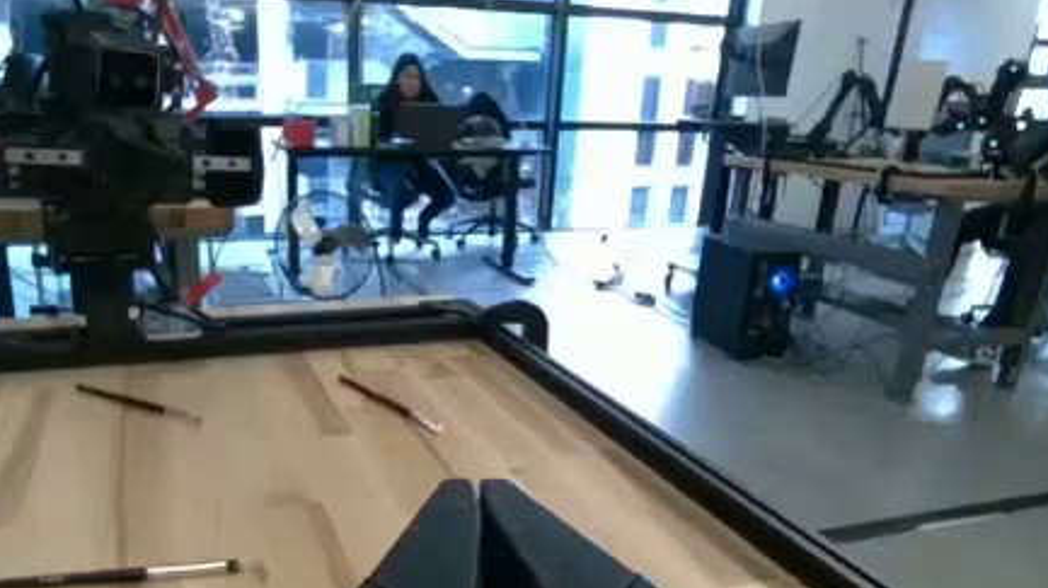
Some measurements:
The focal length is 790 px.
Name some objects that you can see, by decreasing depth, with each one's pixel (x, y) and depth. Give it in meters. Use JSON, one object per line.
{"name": "black office chair", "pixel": [480, 180], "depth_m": 4.607}
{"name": "black desk", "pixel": [511, 156], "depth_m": 4.560}
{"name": "laptop", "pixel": [424, 124], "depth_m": 4.336}
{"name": "black fan", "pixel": [335, 245], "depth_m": 4.102}
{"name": "black monitor", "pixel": [761, 56], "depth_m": 3.825}
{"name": "black computer tower", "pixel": [744, 303], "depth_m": 3.361}

